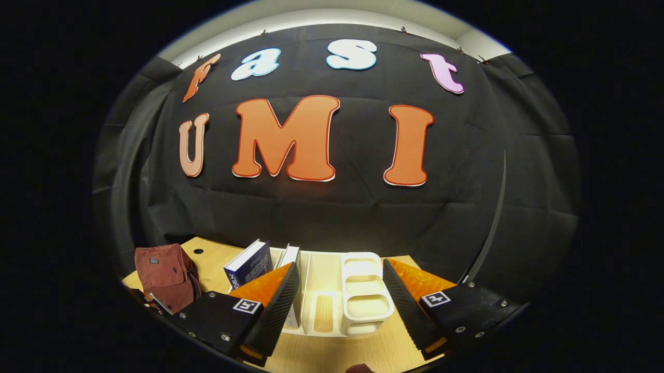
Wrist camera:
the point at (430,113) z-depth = 45 cm.
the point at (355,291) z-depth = 28 cm.
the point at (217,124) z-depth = 46 cm.
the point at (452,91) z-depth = 43 cm.
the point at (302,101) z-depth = 44 cm.
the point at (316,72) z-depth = 44 cm.
